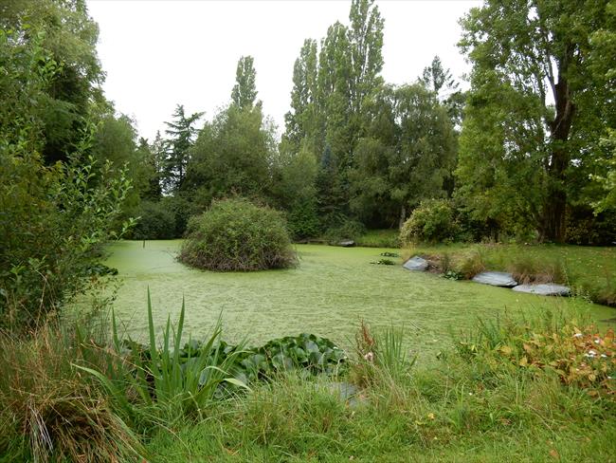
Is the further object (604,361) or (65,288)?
(65,288)

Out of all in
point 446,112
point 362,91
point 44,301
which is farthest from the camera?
point 362,91

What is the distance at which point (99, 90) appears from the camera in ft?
42.6

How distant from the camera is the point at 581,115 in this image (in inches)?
392

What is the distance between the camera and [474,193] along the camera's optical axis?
482 inches

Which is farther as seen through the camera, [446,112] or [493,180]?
[446,112]

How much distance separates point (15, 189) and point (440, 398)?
306cm

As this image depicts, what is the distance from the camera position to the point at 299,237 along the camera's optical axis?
19109 millimetres

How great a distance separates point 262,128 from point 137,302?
16863 mm

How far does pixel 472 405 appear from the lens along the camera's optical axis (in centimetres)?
224

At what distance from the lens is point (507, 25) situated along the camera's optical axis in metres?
10.4

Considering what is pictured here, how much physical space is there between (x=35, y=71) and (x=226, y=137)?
55.1 ft

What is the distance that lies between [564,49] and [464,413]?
1078 cm

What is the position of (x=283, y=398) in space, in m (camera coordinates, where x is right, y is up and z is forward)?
(-0.13, -0.87, 2.15)

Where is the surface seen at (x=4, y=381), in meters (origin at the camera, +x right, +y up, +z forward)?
(-1.44, -0.71, 1.95)

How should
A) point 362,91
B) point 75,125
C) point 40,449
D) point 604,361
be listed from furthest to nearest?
1. point 362,91
2. point 75,125
3. point 604,361
4. point 40,449

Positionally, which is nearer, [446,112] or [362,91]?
[446,112]

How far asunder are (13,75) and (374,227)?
1943 centimetres

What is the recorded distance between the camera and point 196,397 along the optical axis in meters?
2.13

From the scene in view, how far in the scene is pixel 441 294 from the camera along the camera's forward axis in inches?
248

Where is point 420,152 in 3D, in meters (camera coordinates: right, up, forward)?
(5.29, 3.73, 19.34)

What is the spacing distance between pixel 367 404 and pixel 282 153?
61.3ft

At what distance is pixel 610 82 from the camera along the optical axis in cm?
891
